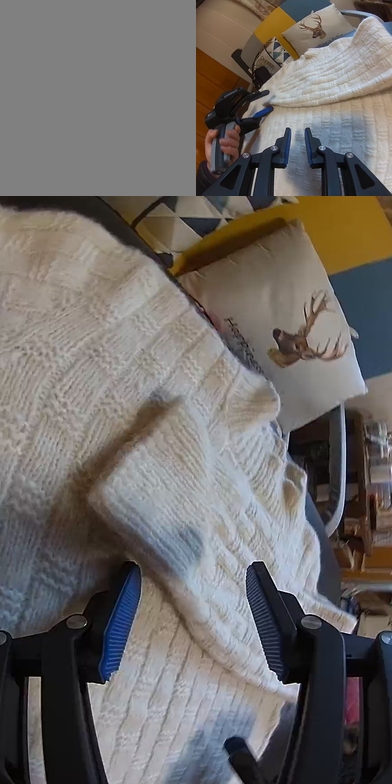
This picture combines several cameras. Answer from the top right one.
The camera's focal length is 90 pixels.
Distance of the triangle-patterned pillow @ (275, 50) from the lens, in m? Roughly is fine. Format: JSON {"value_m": 0.69}
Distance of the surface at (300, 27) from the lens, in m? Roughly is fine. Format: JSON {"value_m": 0.54}
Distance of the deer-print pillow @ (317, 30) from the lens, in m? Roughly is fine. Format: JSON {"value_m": 0.51}
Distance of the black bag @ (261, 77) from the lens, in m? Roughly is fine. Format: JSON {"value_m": 0.75}
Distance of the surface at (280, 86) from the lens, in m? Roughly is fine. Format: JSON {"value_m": 0.28}
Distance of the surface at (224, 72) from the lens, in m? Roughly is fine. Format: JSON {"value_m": 1.18}
